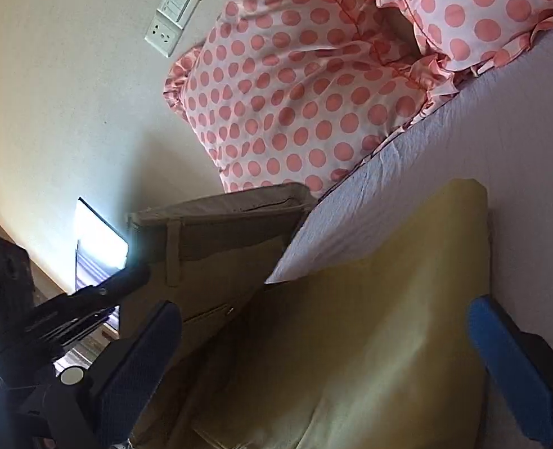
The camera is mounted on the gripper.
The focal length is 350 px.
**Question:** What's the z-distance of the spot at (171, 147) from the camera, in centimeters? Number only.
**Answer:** 90.6

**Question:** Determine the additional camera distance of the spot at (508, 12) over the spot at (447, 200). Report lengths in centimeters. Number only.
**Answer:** 5.9

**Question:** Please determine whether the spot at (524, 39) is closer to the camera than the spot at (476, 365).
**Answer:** nope

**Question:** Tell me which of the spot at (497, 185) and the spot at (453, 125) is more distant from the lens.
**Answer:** spot at (453, 125)

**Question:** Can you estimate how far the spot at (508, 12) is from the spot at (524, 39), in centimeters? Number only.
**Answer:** 3.4

